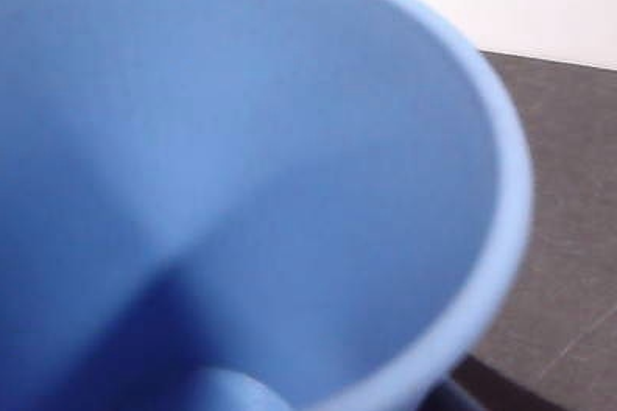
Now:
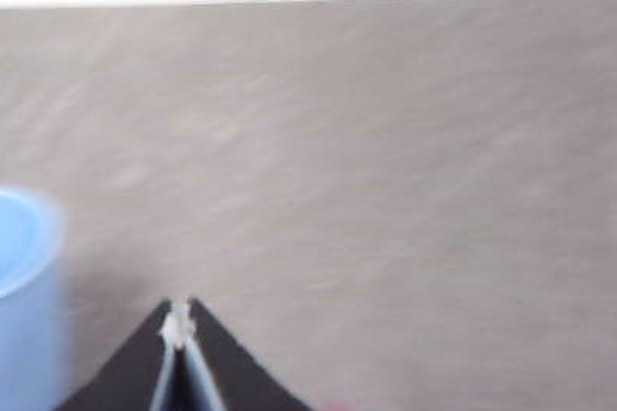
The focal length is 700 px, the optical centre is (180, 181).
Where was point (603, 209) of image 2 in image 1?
out of view
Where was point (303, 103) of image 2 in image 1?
hidden
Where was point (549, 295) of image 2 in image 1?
out of view
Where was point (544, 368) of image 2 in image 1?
out of view
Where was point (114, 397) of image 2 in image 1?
on the gripper
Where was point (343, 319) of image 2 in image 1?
out of view
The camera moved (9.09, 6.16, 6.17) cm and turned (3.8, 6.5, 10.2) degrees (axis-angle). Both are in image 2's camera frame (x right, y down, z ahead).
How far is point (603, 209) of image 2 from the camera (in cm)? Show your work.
In image 1: out of view, so can't triangulate
Depth ≈ 44.0 cm
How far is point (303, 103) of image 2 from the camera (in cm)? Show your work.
In image 1: hidden, so can't triangulate
Depth ≈ 58.0 cm
